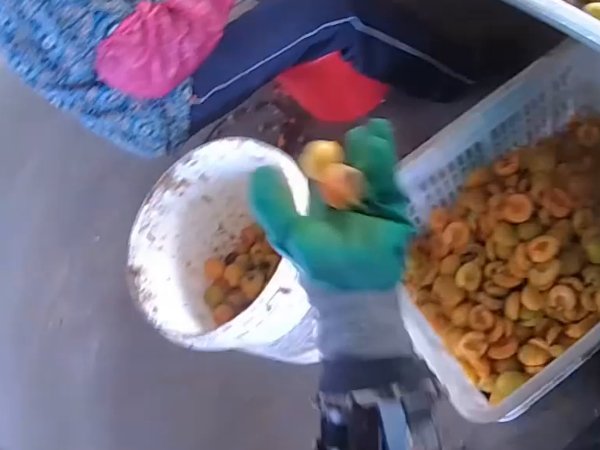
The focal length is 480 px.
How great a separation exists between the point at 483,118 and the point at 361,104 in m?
0.387

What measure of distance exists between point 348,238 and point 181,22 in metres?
0.450

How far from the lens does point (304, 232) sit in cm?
34.3

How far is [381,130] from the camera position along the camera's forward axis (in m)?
0.363

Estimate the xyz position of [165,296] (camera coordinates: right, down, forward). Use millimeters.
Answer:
(-220, 114, 758)

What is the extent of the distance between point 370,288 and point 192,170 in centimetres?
53.9

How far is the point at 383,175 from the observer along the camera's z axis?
1.179ft

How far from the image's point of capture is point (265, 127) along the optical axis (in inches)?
46.61

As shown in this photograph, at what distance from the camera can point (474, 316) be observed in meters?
0.670

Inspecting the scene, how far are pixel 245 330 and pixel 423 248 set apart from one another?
349 millimetres

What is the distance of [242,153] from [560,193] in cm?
48.0

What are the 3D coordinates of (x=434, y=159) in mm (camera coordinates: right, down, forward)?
(194, -97, 676)

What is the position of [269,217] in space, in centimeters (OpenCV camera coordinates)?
(-2.2, -0.6, 34.9)

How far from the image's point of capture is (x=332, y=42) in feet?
2.447

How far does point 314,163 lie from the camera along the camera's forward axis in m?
0.389

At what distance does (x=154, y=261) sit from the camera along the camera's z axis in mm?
769

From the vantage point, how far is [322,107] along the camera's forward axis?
3.262 feet
